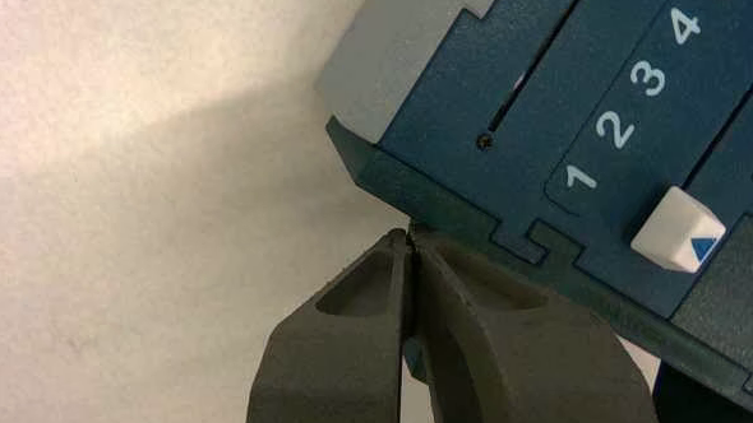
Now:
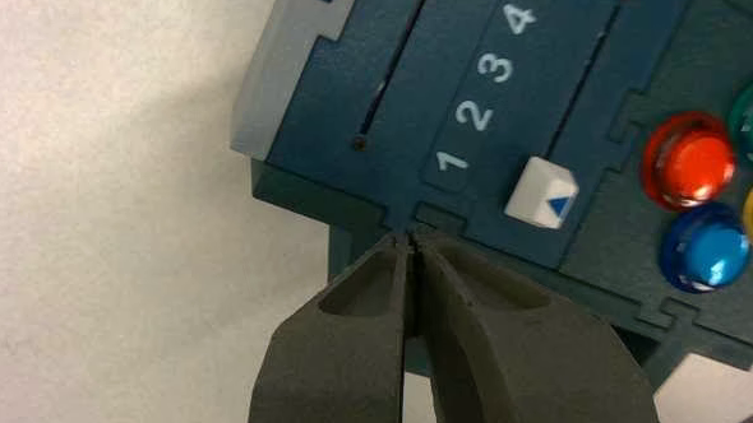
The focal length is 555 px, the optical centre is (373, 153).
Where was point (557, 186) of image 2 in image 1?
[705, 224]
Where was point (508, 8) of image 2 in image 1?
[675, 12]
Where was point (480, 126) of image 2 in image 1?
[619, 143]
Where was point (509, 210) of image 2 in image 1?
[636, 244]
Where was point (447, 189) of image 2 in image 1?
[570, 209]
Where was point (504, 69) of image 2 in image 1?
[658, 82]
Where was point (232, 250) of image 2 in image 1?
[281, 243]
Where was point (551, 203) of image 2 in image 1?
[694, 242]
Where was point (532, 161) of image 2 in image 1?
[673, 191]
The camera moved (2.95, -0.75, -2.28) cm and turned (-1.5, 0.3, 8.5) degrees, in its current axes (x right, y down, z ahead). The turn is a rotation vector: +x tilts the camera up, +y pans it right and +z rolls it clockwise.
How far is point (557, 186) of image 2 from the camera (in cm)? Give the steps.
Same point in image 1: (705, 224)
Lens distortion: small
With the camera's turn undone = (705, 224) rotated by (1.5, -0.3, -8.5) degrees = (706, 160)
Parallax in x = 706 - 557 = 149 px
Pixels from centre = 706 - 373 = 333 px
Depth = (focal length * move right - pixels from centre * move ahead) / parallax = (555 * 2.95 - 333 * (-2.28)) / 149 = (1637.25 - (-759.24)) / 149 = 2396.49 / 149 = 16.1 cm
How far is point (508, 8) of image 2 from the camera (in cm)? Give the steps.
Same point in image 1: (675, 12)
Lens distortion: small
With the camera's turn undone = (675, 12) rotated by (1.5, -0.3, -8.5) degrees = (648, -46)
Parallax in x = 648 - 508 = 140 px
Pixels from centre = 648 - 373 = 275 px
Depth = (focal length * move right - pixels from centre * move ahead) / parallax = (555 * 2.95 - 275 * (-2.28)) / 140 = (1637.25 - (-627)) / 140 = 2264.25 / 140 = 16.2 cm
